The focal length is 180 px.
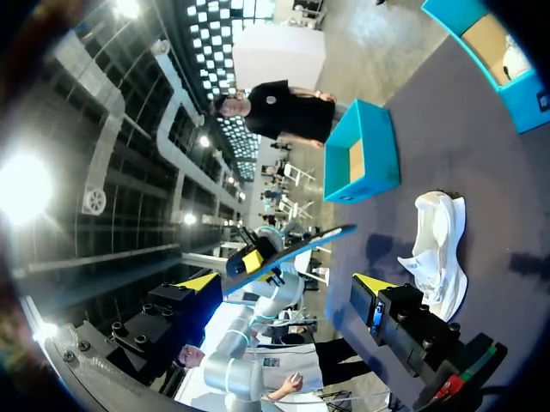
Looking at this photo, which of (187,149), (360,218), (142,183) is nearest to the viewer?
(360,218)

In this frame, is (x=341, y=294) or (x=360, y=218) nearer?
(x=360, y=218)

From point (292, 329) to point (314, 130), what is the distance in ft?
13.206

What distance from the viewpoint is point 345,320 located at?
27.34 inches

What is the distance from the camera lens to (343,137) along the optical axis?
76.2 centimetres

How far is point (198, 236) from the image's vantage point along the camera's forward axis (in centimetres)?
703.7

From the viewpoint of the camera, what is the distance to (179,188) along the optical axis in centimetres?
571.1

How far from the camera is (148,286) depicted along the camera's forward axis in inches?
155.93

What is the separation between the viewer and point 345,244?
2.765 feet

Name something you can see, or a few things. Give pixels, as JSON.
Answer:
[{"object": "held insole", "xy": [296, 251]}, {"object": "teal box", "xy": [361, 154]}, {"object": "sneaker", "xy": [438, 249]}]

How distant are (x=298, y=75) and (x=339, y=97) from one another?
2.615 m

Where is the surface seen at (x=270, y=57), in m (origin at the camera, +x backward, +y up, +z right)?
(-3.930, 4.555, -0.501)

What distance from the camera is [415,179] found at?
1.341ft

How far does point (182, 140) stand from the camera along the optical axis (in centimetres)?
534.4

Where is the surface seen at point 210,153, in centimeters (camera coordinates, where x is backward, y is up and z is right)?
(-720.4, 255.8, -340.1)

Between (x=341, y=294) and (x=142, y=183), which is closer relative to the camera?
(x=341, y=294)

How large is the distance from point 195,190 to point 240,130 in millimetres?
3140

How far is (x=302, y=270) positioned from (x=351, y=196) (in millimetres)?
1503
